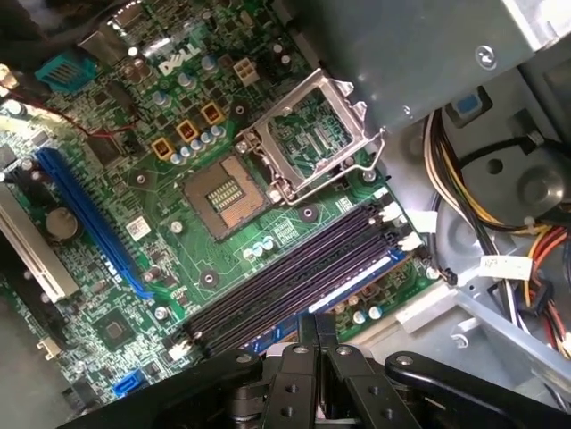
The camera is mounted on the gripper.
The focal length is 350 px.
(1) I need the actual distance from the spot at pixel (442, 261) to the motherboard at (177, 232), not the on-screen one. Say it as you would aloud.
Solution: Seventeen centimetres
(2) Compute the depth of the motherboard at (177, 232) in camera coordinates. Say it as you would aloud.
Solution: Twenty-two centimetres
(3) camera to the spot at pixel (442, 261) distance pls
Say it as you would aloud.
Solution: Twenty-three centimetres
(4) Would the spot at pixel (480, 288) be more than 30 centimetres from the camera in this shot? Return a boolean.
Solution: False
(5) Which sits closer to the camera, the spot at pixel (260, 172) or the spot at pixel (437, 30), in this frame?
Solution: The spot at pixel (437, 30)
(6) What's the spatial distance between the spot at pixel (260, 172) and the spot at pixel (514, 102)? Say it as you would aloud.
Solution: Sixteen centimetres
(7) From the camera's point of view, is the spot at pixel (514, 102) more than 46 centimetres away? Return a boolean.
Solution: False
